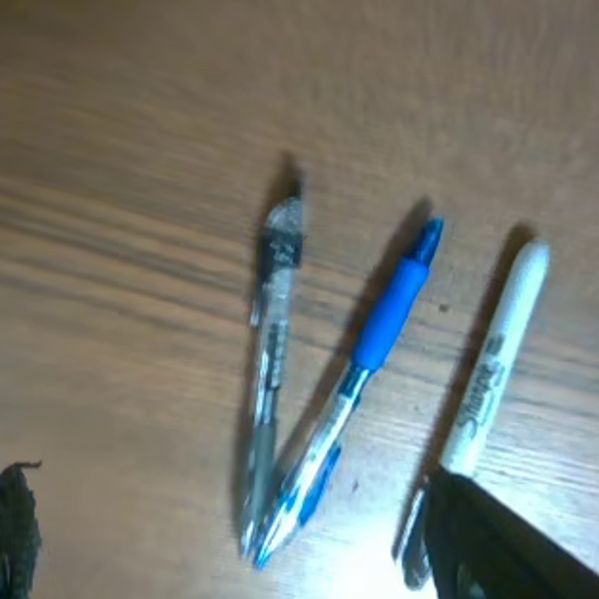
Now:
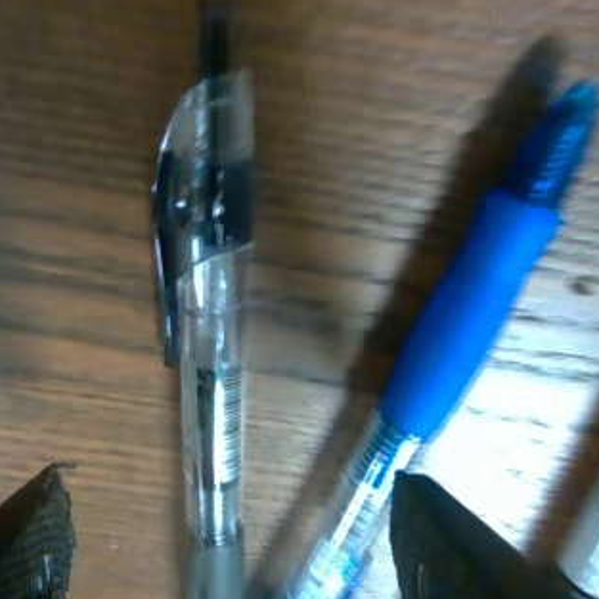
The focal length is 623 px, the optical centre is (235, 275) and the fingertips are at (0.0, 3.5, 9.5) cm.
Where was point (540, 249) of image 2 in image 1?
[419, 282]
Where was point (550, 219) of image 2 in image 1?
[426, 271]
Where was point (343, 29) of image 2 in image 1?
[345, 188]
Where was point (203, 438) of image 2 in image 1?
[267, 360]
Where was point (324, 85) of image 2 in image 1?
[336, 209]
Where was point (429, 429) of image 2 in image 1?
[372, 365]
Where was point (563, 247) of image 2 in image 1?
[433, 289]
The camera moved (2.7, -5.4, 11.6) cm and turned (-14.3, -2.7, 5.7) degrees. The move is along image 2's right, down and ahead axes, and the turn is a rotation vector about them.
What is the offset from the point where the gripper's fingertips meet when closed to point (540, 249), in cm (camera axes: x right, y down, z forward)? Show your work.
In image 1: (419, 282)
Lens distortion: small
Without the rotation = (419, 282) rotated by (14.3, 2.7, -5.7) degrees = (450, 102)
Shift in y = 102 - 249 = -147 px
Pixels from centre = 102 - 275 = -173 px
Depth = (focal length * move down - pixels from centre * move ahead) / shift = (623 * (-5.4) - (-173) * 11.6) / (-147) = (-3364.2 - (-2006.8)) / (-147) = -1357.4 / (-147) = 9.2 cm
Right of the camera = (x - centre x) * depth / focal length = (540 - 235) * 9.2 / 623 = 4.5 cm
Down from the camera = (y - centre y) * depth / focal length = (249 - 275) * 9.2 / 623 = -0.4 cm
Offset = (right, down, depth) - fingertips = (4.5, -0.4, 9.2) - (0.0, 3.5, 9.5) = (4.5, -3.9, -0.3) cm
Between the fingers? no
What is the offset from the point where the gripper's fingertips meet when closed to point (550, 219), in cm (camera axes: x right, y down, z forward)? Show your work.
In image 1: (426, 271)
Lens distortion: small
Without the rotation = (426, 271) rotated by (14.3, 2.7, -5.7) degrees = (457, 89)
Shift in y = 89 - 219 = -130 px
Pixels from centre = 89 - 275 = -186 px
Depth = (focal length * move down - pixels from centre * move ahead) / shift = (623 * (-5.4) - (-186) * 11.6) / (-130) = (-3364.2 - (-2157.6)) / (-130) = -1206.6 / (-130) = 9.3 cm
Right of the camera = (x - centre x) * depth / focal length = (550 - 235) * 9.3 / 623 = 4.7 cm
Down from the camera = (y - centre y) * depth / focal length = (219 - 275) * 9.3 / 623 = -0.8 cm
Offset = (right, down, depth) - fingertips = (4.7, -0.8, 9.3) - (0.0, 3.5, 9.5) = (4.7, -4.3, -0.2) cm
Between the fingers? no
